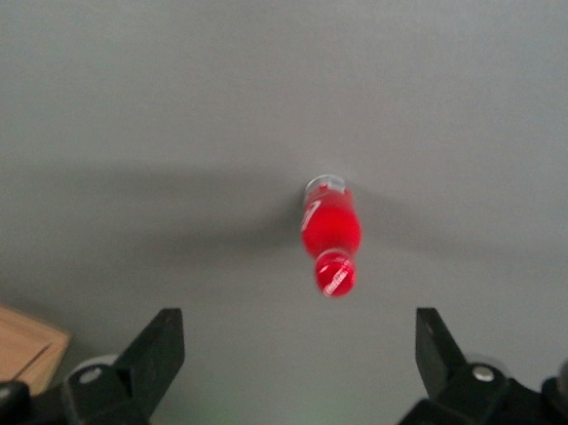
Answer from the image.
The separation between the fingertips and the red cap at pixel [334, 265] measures 0.100 meters.
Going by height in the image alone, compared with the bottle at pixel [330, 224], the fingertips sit lower.
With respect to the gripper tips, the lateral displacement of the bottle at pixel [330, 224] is 0.017 meters to the right.
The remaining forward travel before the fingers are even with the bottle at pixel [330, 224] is 0.146 meters.
